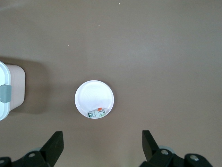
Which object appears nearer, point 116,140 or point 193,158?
point 193,158

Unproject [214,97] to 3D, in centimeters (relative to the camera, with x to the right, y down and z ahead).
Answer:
(49.4, 6.3, 63.6)

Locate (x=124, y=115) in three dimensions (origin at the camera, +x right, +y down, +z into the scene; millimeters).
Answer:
(63, 150, 654)

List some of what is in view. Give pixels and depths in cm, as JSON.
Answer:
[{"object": "pink plate", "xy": [92, 94], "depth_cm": 63.9}]

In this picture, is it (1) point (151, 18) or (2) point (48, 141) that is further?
(1) point (151, 18)

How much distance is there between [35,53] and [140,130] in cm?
62.7

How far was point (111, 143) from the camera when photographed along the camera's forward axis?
67.4cm

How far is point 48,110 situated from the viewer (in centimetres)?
65.7

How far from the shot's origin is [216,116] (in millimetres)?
648

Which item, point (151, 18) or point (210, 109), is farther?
point (210, 109)

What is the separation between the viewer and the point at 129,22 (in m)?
0.598

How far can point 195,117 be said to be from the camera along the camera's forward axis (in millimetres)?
650

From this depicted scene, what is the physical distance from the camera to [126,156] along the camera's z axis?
0.682 metres

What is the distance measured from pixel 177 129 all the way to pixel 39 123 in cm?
68.8

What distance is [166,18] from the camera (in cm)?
59.4

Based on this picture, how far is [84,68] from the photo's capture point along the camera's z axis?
62.8 cm

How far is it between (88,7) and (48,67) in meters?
0.332

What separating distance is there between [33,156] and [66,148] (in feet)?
2.178
